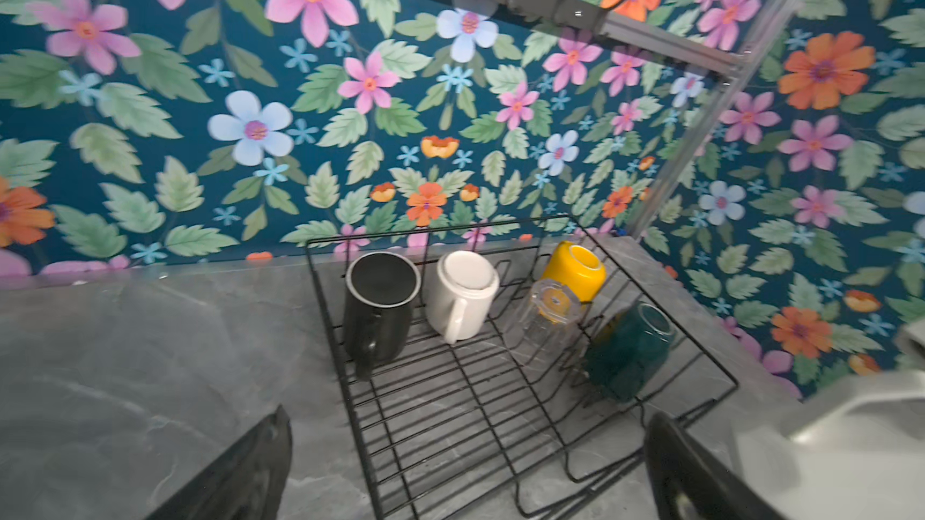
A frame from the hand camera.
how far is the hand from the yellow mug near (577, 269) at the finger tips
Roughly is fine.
Roughly 44 centimeters.

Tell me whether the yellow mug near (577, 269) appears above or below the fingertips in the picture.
Above.

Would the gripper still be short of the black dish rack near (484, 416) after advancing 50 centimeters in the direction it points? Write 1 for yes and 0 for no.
0

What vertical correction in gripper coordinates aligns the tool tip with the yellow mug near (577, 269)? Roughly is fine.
Down by 19 centimeters.

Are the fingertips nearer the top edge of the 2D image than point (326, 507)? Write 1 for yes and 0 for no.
1.

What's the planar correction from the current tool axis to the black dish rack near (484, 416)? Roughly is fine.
Right by 2 centimeters, then down by 29 centimeters.

